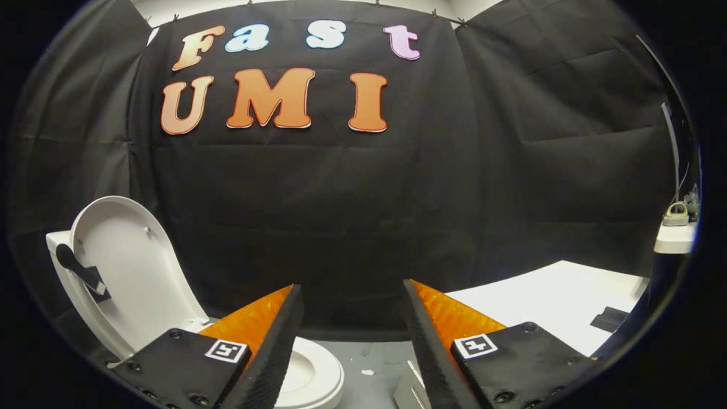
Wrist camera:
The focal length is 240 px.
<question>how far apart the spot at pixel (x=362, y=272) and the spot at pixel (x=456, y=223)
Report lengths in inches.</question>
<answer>Roughly 20.8 inches.</answer>
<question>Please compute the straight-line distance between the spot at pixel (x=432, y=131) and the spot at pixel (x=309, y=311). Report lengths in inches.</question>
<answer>Roughly 46.9 inches.</answer>
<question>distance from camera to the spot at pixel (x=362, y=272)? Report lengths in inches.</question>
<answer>Roughly 42.9 inches.</answer>
